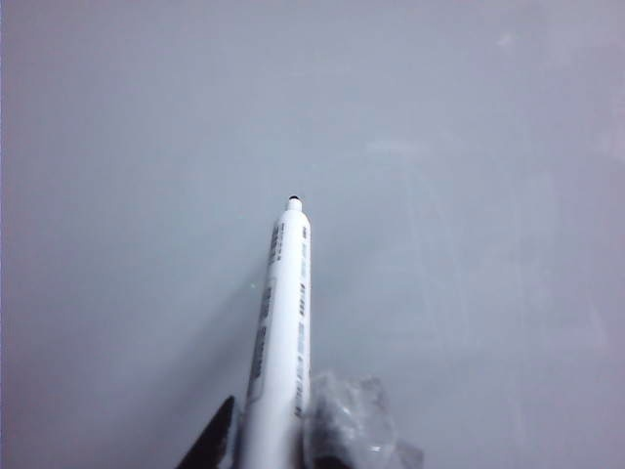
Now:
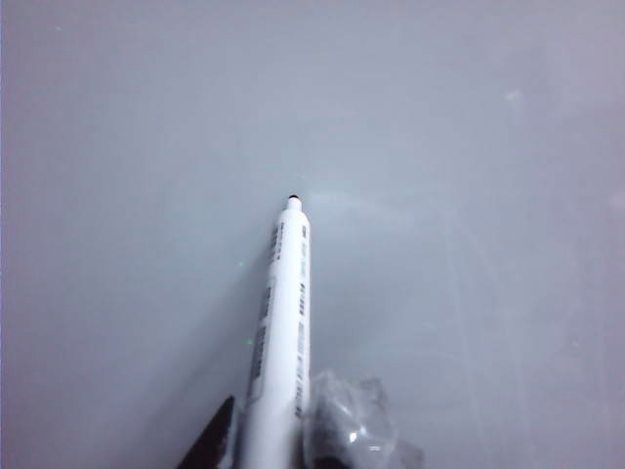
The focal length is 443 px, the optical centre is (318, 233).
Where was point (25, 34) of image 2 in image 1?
[65, 21]
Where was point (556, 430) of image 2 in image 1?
[492, 325]
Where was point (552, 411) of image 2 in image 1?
[489, 311]
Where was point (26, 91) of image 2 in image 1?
[69, 70]
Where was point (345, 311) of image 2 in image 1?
[334, 242]
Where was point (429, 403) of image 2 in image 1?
[398, 309]
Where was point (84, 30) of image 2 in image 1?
[116, 19]
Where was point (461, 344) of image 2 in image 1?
[422, 264]
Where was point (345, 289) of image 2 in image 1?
[334, 225]
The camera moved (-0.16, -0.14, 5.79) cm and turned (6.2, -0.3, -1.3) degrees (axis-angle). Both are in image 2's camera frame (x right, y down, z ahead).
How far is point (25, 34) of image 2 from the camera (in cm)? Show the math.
Match in image 1: (65, 21)
Lens distortion: small
Corrected for the turn = (65, 21) rotated by (-6.2, 0.3, 1.3) degrees = (83, 72)
Shift in x = 83 - 25 = 58 px
Pixels from centre = 83 - 318 = -235 px
Depth = (focal length * move right - pixels from centre * move ahead) / shift = (443 * (-0.16) - (-235) * 5.79) / 58 = (-70.88 - (-1360.65)) / 58 = 1289.77 / 58 = 22.2 cm
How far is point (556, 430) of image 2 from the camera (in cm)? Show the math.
Match in image 1: (492, 325)
Lens distortion: small
Corrected for the turn = (492, 325) rotated by (-6.2, 0.3, 1.3) degrees = (497, 381)
Shift in x = 497 - 556 = -59 px
Pixels from centre = 497 - 318 = 179 px
Depth = (focal length * move right - pixels from centre * move ahead) / shift = (443 * (-0.16) - 179 * 5.79) / (-59) = (-70.88 - 1036.41) / (-59) = -1107.29 / (-59) = 18.8 cm
